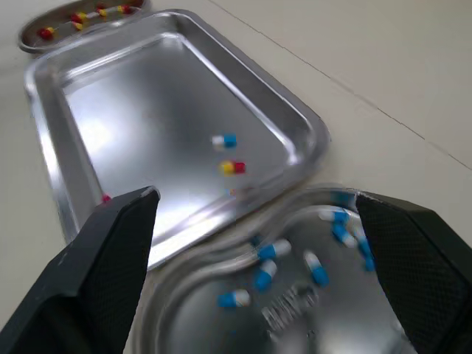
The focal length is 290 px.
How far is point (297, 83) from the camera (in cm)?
30.4
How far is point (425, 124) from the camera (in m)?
0.259
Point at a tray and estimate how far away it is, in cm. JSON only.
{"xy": [131, 99], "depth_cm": 31.1}
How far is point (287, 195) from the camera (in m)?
0.220
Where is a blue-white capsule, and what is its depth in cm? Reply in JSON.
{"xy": [238, 298], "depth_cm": 18.3}
